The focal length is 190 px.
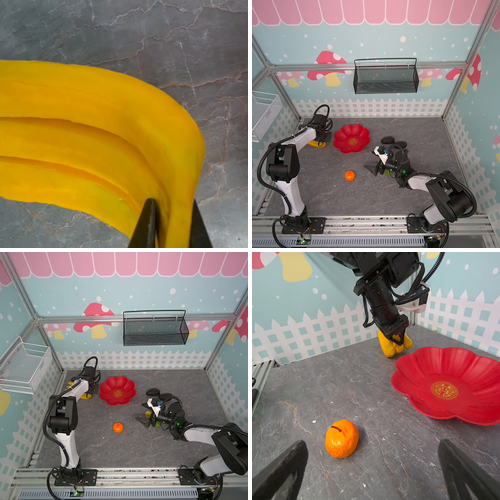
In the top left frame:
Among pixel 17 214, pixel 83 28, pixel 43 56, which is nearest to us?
pixel 83 28

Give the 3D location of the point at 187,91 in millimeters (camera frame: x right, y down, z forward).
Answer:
(52, -25, 146)

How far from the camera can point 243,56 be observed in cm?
12.4

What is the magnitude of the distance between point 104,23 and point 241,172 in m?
0.166

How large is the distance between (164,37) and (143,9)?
0.031m

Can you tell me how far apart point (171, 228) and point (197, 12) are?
0.142m

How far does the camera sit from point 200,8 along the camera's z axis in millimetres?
135

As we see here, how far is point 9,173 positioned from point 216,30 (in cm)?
18.2

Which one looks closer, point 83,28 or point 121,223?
point 121,223

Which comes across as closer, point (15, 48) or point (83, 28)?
point (83, 28)

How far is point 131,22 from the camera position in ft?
0.530

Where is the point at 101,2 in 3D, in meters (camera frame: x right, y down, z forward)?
(-0.019, -0.104, 0.172)

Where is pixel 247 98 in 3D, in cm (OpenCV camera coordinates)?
(9.3, -1.8, 12.6)

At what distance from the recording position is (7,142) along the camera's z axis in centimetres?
15.7

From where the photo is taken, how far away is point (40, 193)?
161 mm

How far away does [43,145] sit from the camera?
15.3cm

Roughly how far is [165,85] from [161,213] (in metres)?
0.097

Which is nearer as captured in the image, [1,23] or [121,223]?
[121,223]

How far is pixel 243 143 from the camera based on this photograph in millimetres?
131

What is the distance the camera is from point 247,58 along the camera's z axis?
0.123 meters

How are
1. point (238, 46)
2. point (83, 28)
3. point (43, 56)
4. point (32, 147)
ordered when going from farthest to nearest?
point (43, 56), point (83, 28), point (32, 147), point (238, 46)

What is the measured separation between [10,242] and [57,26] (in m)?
0.210

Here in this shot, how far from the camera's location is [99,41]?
0.176 m
